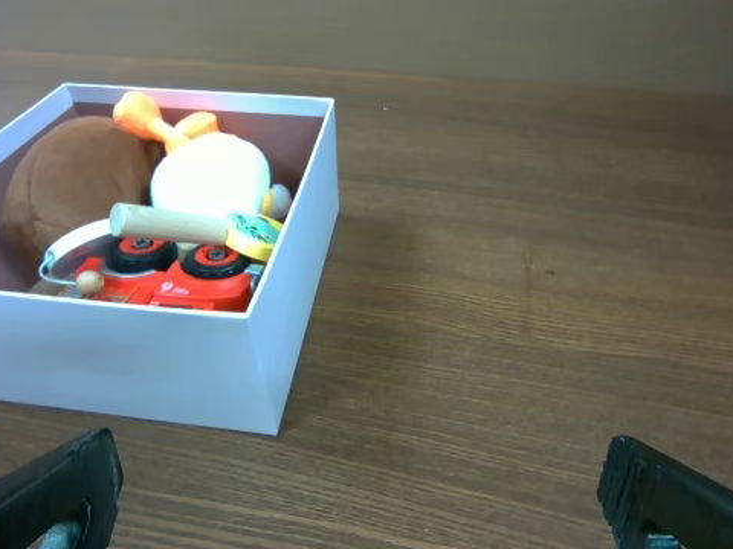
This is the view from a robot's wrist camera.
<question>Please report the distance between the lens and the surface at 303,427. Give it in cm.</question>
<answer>25.8 cm</answer>
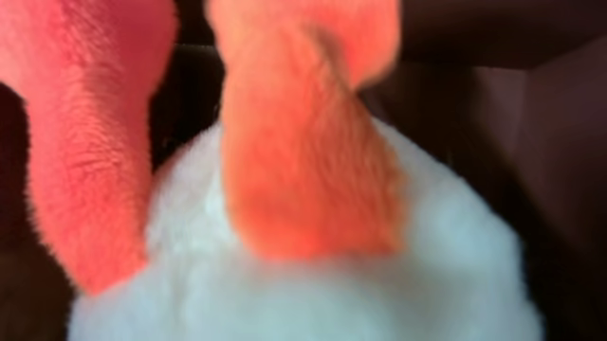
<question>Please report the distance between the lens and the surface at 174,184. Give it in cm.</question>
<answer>6.0 cm</answer>
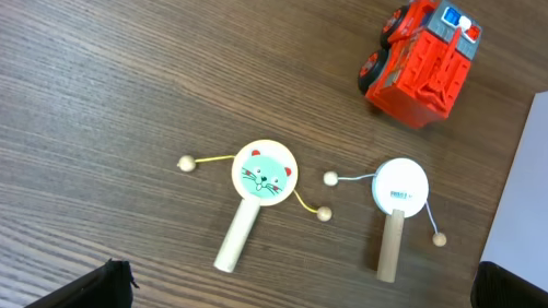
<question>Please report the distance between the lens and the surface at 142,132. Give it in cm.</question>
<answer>26.6 cm</answer>
